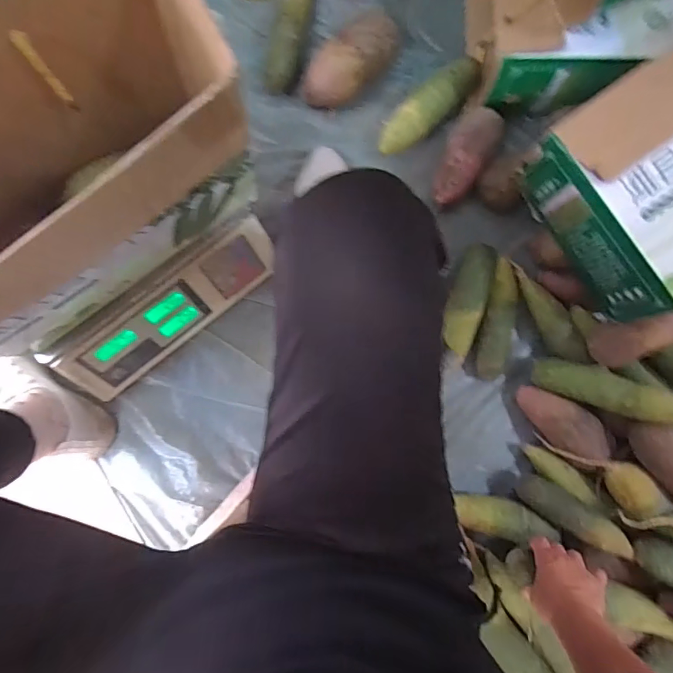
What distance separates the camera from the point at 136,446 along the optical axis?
665 millimetres

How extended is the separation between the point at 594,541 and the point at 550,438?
0.15m

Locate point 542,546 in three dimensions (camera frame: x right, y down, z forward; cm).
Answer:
(27.9, 28.4, 59.9)

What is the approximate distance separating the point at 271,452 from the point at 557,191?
495mm

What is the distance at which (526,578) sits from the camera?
59.4 cm

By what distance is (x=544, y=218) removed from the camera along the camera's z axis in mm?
645

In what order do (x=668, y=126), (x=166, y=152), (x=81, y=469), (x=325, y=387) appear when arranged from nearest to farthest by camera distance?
1. (x=325, y=387)
2. (x=166, y=152)
3. (x=668, y=126)
4. (x=81, y=469)

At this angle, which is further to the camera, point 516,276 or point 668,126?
point 516,276

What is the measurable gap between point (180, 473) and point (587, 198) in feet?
2.21

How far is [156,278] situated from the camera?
57.9 cm

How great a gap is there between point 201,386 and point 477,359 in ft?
1.44

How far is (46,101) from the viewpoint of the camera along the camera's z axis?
0.41 metres

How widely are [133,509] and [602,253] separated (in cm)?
75.4

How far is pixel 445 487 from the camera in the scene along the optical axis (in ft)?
1.23

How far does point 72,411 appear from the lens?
2.011 feet

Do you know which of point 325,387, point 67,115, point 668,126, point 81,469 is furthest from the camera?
point 81,469

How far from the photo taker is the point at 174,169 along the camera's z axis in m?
0.37

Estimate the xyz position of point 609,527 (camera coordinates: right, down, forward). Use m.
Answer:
(0.397, 0.278, 0.641)

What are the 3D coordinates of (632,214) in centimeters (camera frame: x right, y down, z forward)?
(35.5, -14.6, 53.0)

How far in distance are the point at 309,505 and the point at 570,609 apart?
0.36 m

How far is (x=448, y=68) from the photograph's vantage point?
68.3 cm

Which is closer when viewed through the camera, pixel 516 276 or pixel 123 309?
pixel 123 309

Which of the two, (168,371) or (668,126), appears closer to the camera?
(668,126)
